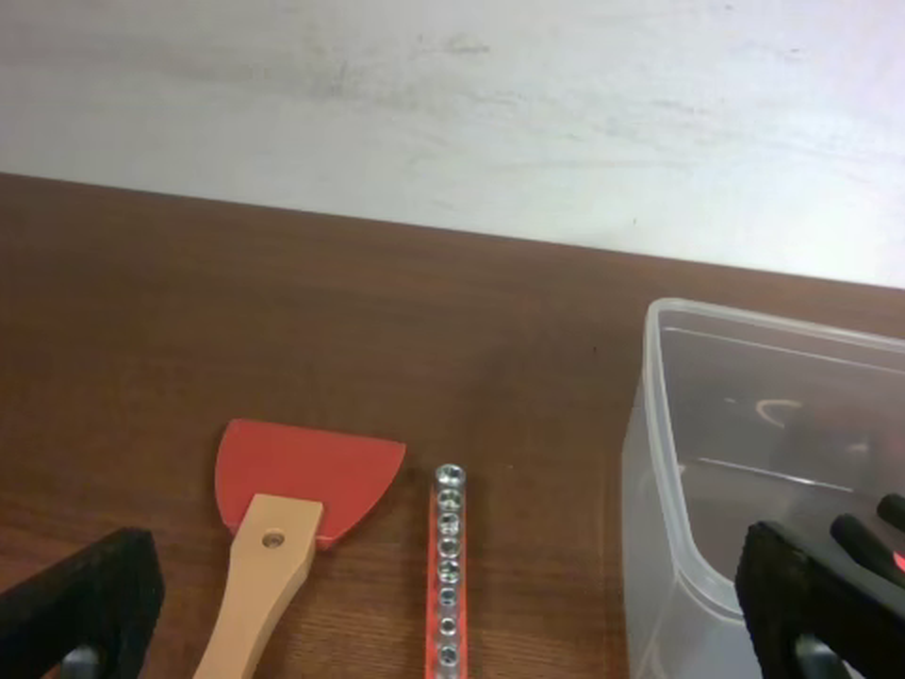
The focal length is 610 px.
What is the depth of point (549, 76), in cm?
54.1
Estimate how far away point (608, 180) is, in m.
0.587
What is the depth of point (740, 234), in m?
0.606
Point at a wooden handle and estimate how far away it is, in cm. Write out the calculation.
Location: (274, 538)
Edges: (227, 582), (289, 599)
Span in pixels = √((289 - 227)² + (599 - 582)²) = 64 px
True span ≈ 2.7 cm
Depth = focal length × true span / span in pixels = 610 × 2.7 / 64 = 25.7 cm
